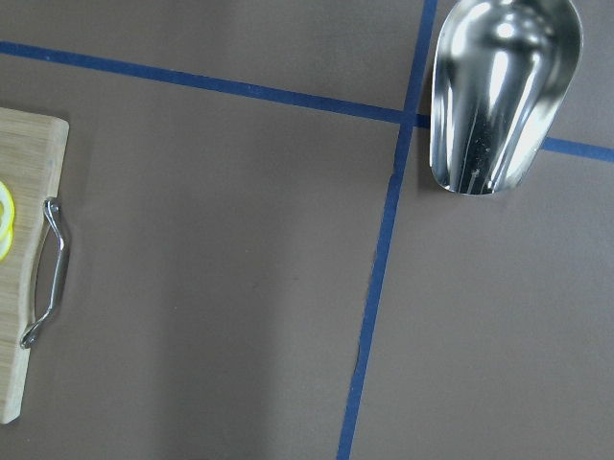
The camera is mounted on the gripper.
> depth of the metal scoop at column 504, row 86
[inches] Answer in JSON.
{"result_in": 12.4}
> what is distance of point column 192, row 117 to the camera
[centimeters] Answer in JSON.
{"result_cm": 35.0}
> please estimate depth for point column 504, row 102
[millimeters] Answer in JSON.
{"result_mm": 316}
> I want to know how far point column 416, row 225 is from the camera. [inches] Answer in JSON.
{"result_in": 13.7}
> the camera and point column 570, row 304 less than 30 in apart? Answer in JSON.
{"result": true}
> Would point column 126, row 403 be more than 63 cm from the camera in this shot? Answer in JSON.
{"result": false}
